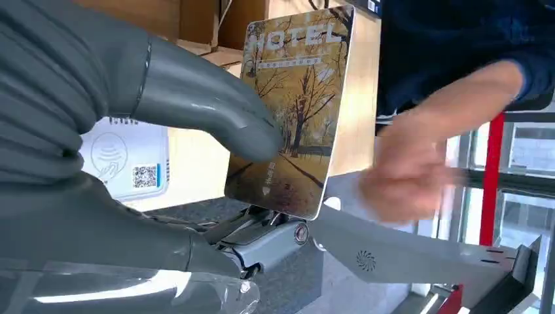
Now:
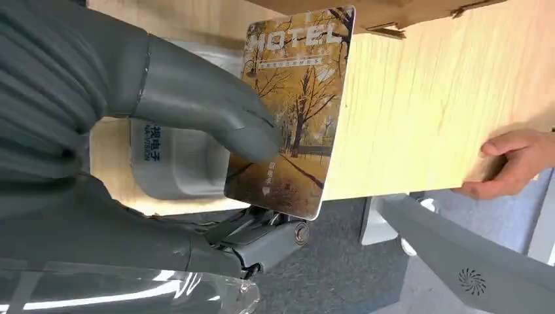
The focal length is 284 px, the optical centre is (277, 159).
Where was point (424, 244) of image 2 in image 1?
[331, 238]
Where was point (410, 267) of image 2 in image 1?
[325, 262]
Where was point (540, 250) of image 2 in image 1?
[425, 226]
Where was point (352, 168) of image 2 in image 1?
[203, 176]
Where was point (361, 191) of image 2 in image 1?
[215, 193]
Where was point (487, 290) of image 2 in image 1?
[377, 265]
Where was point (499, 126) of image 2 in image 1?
hidden
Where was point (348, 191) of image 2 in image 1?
[203, 194]
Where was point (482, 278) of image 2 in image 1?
[372, 256]
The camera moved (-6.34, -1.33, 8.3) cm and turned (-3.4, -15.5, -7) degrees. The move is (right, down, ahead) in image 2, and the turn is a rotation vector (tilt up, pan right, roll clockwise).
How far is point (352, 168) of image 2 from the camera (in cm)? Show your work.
Match in image 1: (203, 176)
Lens distortion: small
With the camera's turn undone = (203, 176) rotated by (3.4, 15.5, 7) degrees = (281, 155)
Disparity in x = 281 - 352 = -71 px
Pixels from centre = 281 - 277 = 4 px
Depth = (focal length * move right - pixels from centre * move ahead) / disparity = (284 * (-6.34) - 4 * 8.3) / (-71) = (-1800.56 - 33.2) / (-71) = -1833.76 / (-71) = 25.8 cm
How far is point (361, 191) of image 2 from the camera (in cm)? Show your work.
Match in image 1: (215, 193)
Lens distortion: small
With the camera's turn undone = (215, 193) rotated by (3.4, 15.5, 7) degrees = (290, 172)
Disparity in x = 290 - 361 = -71 px
Pixels from centre = 290 - 277 = 13 px
Depth = (focal length * move right - pixels from centre * move ahead) / disparity = (284 * (-6.34) - 13 * 8.3) / (-71) = (-1800.56 - 107.9) / (-71) = -1908.46 / (-71) = 26.9 cm
